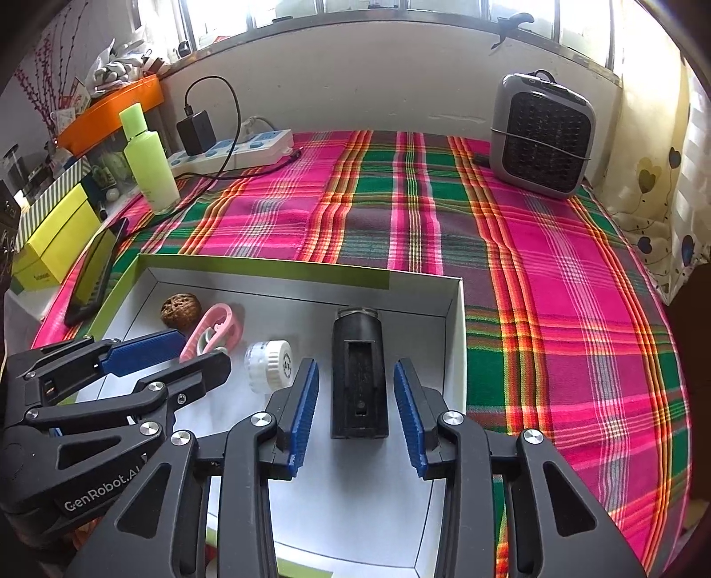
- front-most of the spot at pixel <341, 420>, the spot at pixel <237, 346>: The spot at pixel <341, 420>
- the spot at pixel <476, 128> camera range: 38.7 cm
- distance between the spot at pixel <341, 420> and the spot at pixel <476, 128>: 50.8 cm
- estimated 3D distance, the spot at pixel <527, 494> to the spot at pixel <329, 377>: 11.2 cm
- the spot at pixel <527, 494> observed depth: 4.5 cm
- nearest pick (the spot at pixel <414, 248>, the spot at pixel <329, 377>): The spot at pixel <329, 377>
